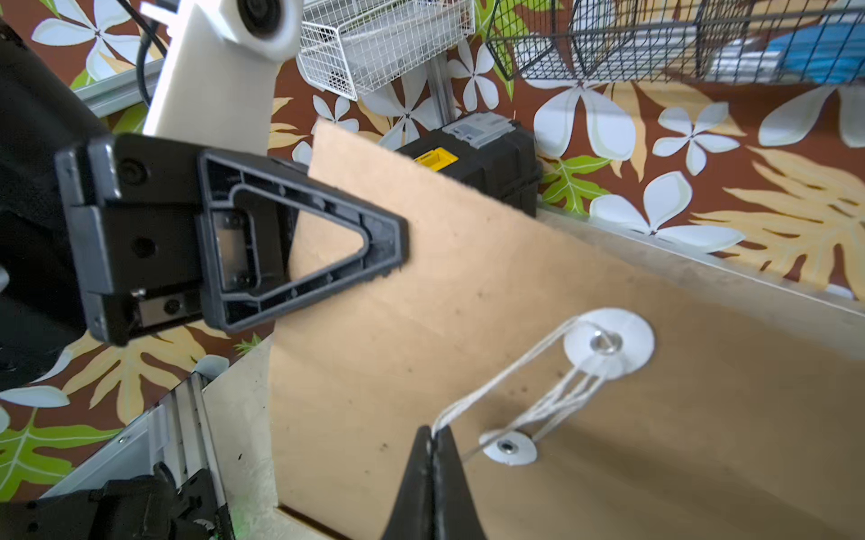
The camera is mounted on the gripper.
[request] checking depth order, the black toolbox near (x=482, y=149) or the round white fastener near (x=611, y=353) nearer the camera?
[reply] the round white fastener
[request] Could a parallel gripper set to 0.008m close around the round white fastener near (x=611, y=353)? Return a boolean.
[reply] false
